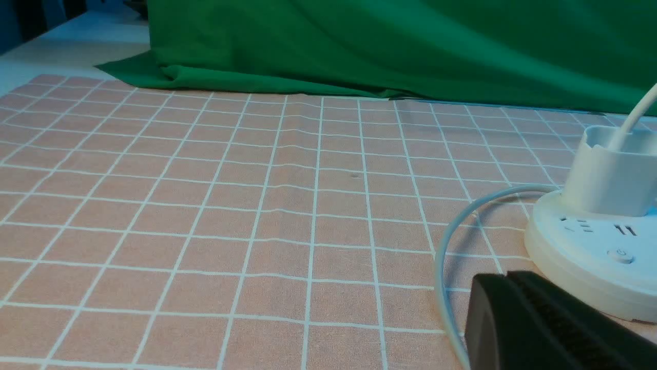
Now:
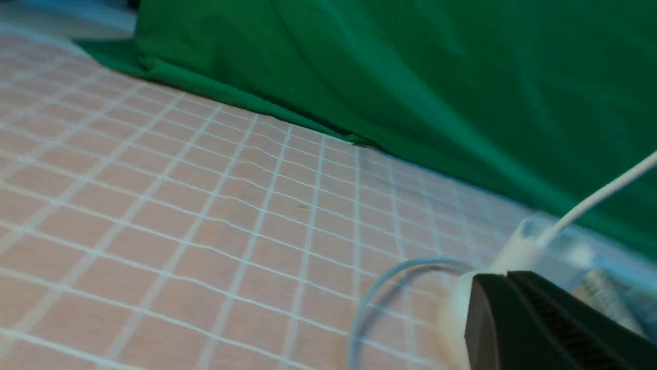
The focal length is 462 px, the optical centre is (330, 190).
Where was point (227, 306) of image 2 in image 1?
[308, 291]
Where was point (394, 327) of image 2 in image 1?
[479, 273]
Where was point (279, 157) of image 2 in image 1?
[318, 133]
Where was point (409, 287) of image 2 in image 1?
[485, 226]
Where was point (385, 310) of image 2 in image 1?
[466, 255]
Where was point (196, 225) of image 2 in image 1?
[257, 221]
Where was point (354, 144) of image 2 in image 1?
[390, 99]
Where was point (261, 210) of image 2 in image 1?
[314, 191]
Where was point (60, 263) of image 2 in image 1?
[144, 289]
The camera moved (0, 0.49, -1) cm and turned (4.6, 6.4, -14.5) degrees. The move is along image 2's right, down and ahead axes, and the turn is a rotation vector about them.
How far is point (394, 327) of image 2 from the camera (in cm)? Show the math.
In image 1: (479, 273)
Lens distortion: small
Corrected for the turn = (479, 273) rotated by (-4.6, -6.4, 14.5) degrees = (397, 337)
Parallax in y = 337 - 327 = 10 px
Pixels from centre = 337 - 190 = 147 px
Depth = (focal length × move down - pixels from centre × move ahead) / parallax = (462 × 0.49 - 147 × (-1)) / 10 = (226.38 - (-147)) / 10 = 373.38 / 10 = 37.3 cm
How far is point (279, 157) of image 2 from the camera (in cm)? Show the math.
In image 1: (318, 133)
Lens distortion: small
Corrected for the turn = (318, 133) rotated by (-4.6, -6.4, 14.5) degrees = (277, 162)
Parallax in y = 162 - 157 = 5 px, too small to triangulate
Estimated depth ≈ 55.6 cm
